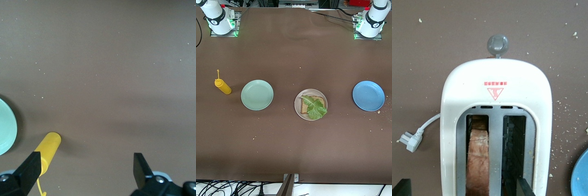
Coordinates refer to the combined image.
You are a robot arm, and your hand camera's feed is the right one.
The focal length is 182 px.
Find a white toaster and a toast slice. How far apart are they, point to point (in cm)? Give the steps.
White toaster: at (496, 102), depth ≈ 19.5 cm
Toast slice: at (478, 173), depth ≈ 14.2 cm
Offset across the image ≈ 6.2 cm
Depth offset = 19.5 − 14.2 = 5.3 cm
Straight-line distance = √(offset across the image² + depth offset²) = √(6.2² + 5.3²) = 8.2 cm
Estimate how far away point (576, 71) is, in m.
0.343
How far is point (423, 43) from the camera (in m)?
0.343
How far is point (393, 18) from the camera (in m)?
0.338
